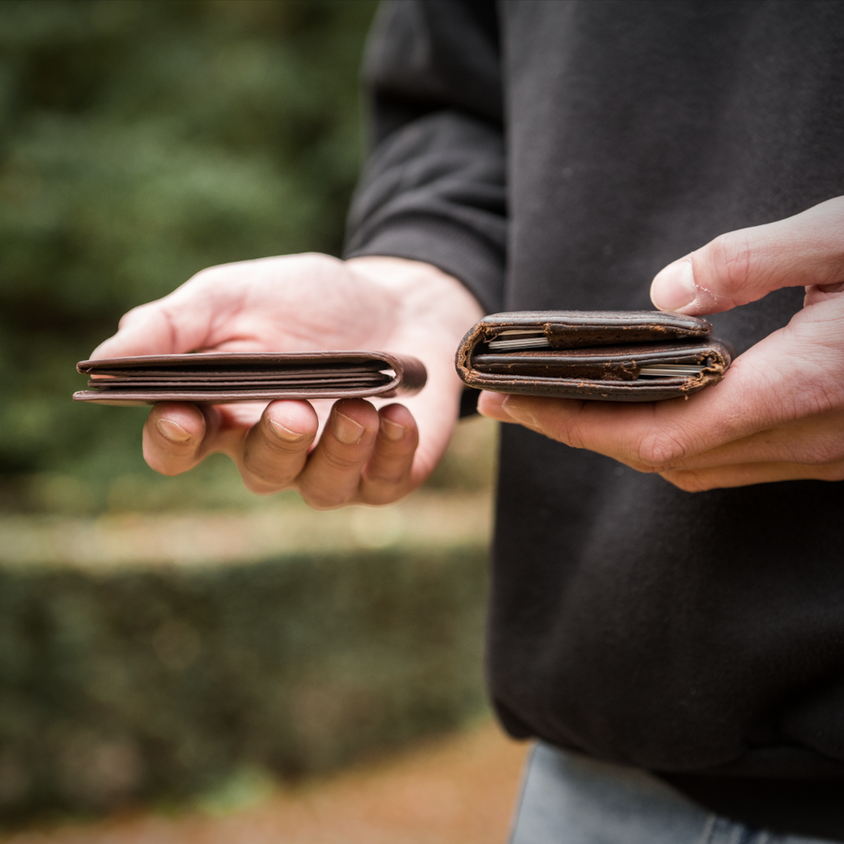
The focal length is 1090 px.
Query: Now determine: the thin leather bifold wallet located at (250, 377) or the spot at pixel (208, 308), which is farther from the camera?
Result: the spot at pixel (208, 308)
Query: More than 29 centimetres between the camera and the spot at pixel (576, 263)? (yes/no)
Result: yes
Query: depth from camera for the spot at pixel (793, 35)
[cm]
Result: about 32.8 centimetres
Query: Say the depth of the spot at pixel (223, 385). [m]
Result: about 0.324 metres
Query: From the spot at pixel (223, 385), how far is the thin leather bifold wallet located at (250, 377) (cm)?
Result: about 0.8 centimetres
